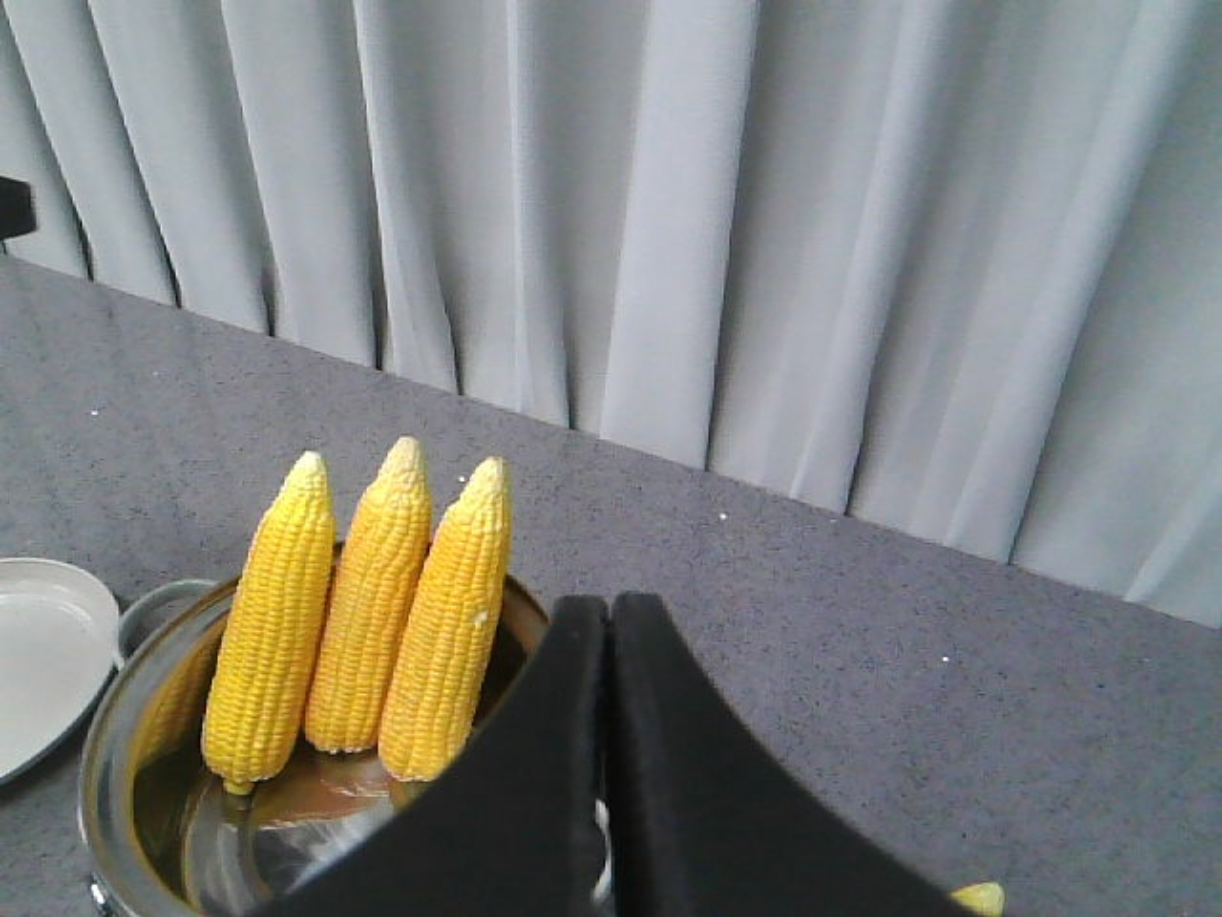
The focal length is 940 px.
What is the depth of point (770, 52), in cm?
59.8
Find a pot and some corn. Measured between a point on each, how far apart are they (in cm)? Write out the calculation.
Pot: at (180, 849), depth ≈ 45.4 cm
Corn: at (270, 644), depth ≈ 49.0 cm
Offset across the image ≈ 9.4 cm
Depth offset = 49.0 - 45.4 = 3.6 cm
Distance = √(offset across the image² + depth offset²) = √(9.4² + 3.6²) = 10.1 cm
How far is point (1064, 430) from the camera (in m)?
0.674
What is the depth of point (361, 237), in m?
0.847
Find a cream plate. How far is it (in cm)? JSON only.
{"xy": [58, 612], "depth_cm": 66.0}
